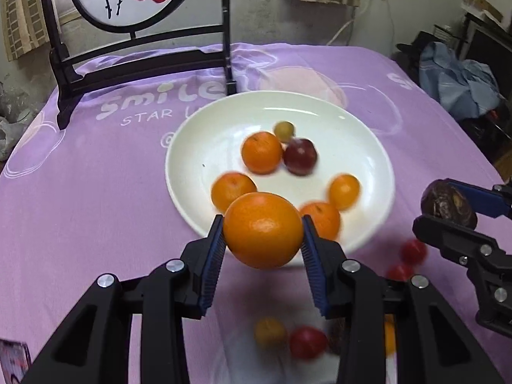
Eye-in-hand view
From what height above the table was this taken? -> 21.0cm
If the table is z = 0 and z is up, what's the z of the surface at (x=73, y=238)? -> 0.0cm
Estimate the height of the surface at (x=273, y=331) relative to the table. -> 1.9cm
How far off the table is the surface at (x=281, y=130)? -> 1.7cm
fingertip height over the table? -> 8.8cm
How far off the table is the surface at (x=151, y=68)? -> 2.9cm
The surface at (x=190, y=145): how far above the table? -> 1.5cm
